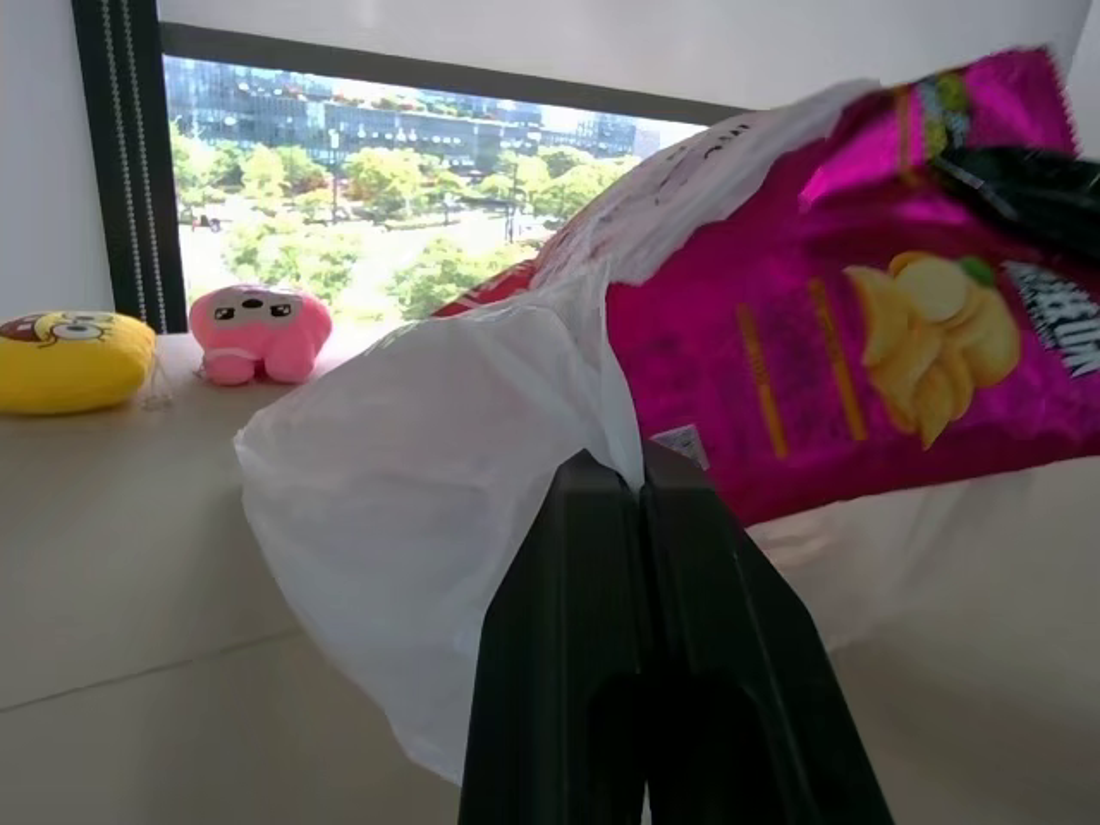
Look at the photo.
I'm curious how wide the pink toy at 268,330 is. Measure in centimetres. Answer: 9.6
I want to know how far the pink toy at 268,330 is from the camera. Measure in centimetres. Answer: 50.7
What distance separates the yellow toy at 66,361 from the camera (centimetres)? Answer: 41.3
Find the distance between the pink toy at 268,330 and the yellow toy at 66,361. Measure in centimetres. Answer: 13.2
